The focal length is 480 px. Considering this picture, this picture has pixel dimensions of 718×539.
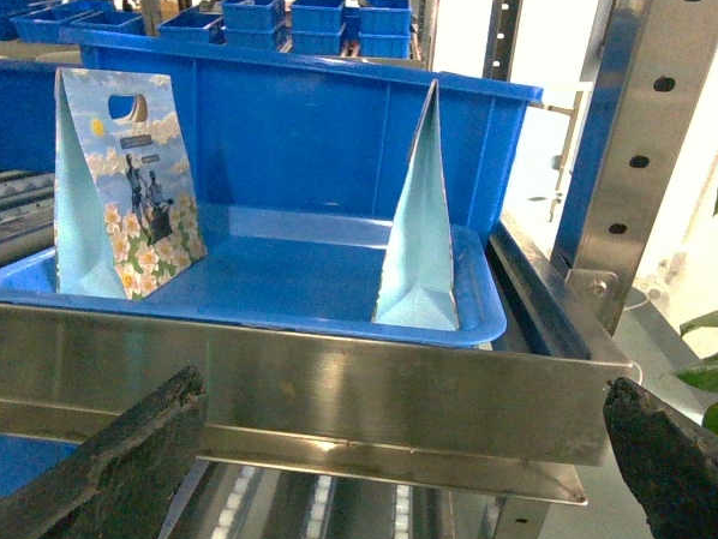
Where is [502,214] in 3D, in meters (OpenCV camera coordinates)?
(0.157, -0.061, 0.521)

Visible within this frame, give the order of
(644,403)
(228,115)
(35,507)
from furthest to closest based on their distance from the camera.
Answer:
(228,115) → (644,403) → (35,507)

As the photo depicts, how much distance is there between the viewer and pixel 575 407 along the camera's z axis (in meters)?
0.258

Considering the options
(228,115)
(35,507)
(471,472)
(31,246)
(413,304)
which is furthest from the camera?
(228,115)

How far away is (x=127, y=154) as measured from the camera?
1.133ft

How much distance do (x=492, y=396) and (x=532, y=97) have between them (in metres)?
0.310

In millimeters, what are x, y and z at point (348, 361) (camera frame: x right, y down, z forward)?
(-5, 50, 260)

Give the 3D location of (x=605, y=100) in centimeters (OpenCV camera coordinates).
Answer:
(16.9, -11.6, 32.5)

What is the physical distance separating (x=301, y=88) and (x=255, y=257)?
0.169 meters

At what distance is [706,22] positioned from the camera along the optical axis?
281mm

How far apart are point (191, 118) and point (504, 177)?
0.322 m

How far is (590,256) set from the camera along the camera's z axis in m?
0.360

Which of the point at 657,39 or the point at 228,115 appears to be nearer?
the point at 657,39

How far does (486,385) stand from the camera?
0.257m

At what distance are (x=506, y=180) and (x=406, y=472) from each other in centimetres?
33.0

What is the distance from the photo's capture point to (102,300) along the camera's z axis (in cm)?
28.0

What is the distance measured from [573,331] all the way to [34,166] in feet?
2.761

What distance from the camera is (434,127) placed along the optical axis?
11.02 inches

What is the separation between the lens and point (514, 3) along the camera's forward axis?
883mm

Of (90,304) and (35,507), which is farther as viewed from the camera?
(90,304)

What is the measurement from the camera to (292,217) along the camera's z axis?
1.642 feet

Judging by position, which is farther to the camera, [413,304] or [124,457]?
[413,304]

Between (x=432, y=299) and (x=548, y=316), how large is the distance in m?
0.085
